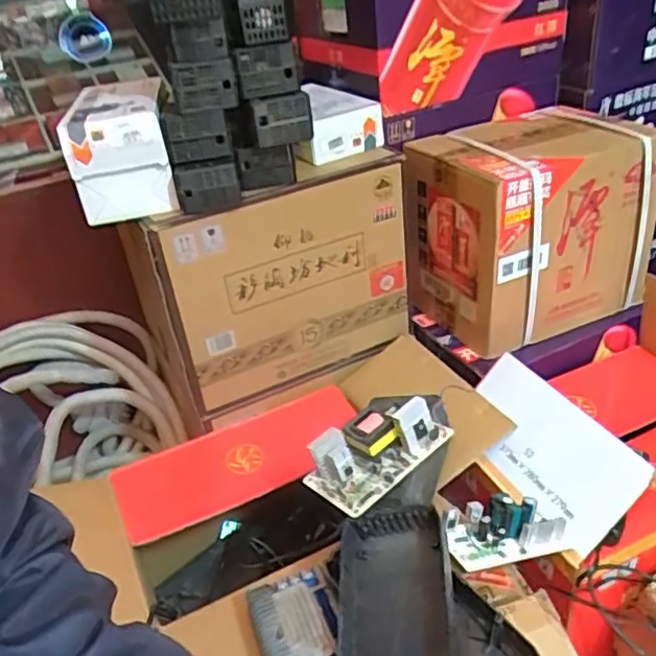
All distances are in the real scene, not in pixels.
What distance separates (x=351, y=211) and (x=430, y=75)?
227mm

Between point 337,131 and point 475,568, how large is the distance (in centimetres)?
58.3

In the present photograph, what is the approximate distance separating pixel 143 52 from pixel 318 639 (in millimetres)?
1062

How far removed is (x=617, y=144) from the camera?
88.0 cm

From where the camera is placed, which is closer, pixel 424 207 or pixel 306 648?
pixel 306 648

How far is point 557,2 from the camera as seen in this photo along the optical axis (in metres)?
0.873

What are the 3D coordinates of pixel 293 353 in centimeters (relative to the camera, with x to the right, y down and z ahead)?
(-5.4, 3.9, 97.6)

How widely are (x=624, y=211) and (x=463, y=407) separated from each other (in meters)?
0.392

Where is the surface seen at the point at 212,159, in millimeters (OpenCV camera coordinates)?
(-140, -204, 771)

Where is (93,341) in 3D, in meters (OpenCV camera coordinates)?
(-0.433, 0.024, 1.175)

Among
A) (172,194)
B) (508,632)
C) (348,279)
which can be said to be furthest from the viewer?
(348,279)

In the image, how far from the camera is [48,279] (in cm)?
117.9

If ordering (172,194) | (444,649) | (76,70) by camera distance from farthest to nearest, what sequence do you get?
(76,70) > (172,194) > (444,649)

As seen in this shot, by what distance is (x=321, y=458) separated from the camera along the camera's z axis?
0.755m

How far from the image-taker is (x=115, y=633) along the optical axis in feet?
0.962

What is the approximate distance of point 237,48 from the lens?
2.388 feet

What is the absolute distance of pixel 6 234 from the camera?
1.130m

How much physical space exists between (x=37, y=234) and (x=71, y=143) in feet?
1.582

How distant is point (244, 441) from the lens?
94.9 cm

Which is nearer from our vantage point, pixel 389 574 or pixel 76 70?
pixel 389 574

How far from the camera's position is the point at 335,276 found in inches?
37.52

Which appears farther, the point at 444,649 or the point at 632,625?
the point at 632,625

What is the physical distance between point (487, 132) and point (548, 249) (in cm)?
20.0
